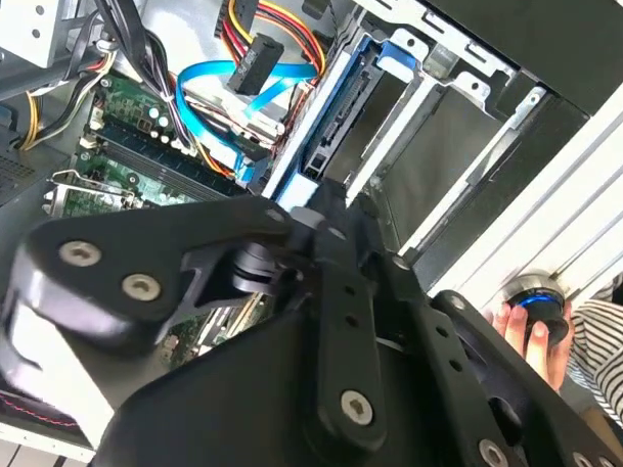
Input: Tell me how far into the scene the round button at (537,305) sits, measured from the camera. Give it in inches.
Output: 16.3 in or so.
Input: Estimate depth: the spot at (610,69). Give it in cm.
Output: Roughly 16.2 cm.
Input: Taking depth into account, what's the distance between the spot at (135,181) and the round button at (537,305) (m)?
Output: Roughly 0.414 m.
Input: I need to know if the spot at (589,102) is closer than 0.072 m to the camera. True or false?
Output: false
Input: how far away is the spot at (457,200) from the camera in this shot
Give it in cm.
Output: I'd estimate 20.2 cm.
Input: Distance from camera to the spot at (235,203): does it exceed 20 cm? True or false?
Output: false
